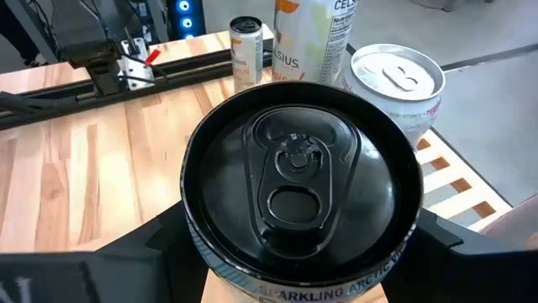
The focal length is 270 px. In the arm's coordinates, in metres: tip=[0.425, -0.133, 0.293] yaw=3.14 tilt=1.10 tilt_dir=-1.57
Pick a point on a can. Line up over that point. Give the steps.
Can: pixel (299, 182)
Where the gripper would land: (293, 195)
Gap right in the picture ≈ -0.002 m
Gap up in the picture ≈ -0.016 m (measured in the arm's xy plane; from this camera angle, the point appears above the landing spot)
Picture right, in the arm's axes = (cos(yaw), sin(yaw)) = (cos(3.14), sin(3.14)) = (-1.000, 0.002)
Picture up, in the arm's axes = (-sin(yaw), cos(yaw)) = (-0.002, -1.000)
Move = gap right × picture right + gap up × picture up = -0.002 × (-1.000, 0.002) + (-0.016) × (-0.002, -1.000) = (0.002, 0.016) m
Target = tip + move = (0.425, -0.133) + (0.002, 0.016) = (0.427, -0.117) m
Length of the move = √(0.002² + 0.016²) = 0.016 m
Already lined up (within 0.02 m)? 0.016 < 0.02, so yes
